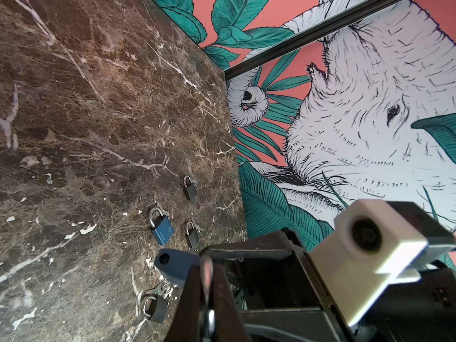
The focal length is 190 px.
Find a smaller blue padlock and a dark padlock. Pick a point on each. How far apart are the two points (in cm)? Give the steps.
Smaller blue padlock: pixel (162, 228), depth ≈ 34.8 cm
Dark padlock: pixel (190, 190), depth ≈ 44.3 cm
Offset in the image plane ≈ 6.9 cm
Depth offset = 44.3 - 34.8 = 9.5 cm
Straight-line distance = √(offset in the image plane² + depth offset²) = √(6.9² + 9.5²) = 11.7 cm
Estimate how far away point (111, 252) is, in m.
0.28
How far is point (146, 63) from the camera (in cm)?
40.4
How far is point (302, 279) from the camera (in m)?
0.15
